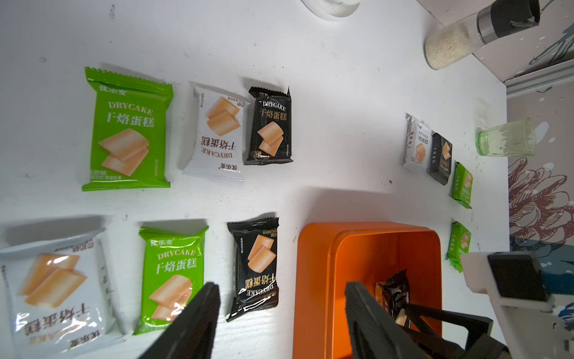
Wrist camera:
The left-right offset of the black cookie packet at column 441, row 157 with respect to the end effector is 286 mm right.
The green packet at column 132, row 100 lies roughly 166 mm from the fingertips.
In the left-right direction, the orange box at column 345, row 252 is displaced from the claw by 80 mm right.
From the viewpoint of this photo, the black cookie packet at column 441, row 157 is 365 mm away.
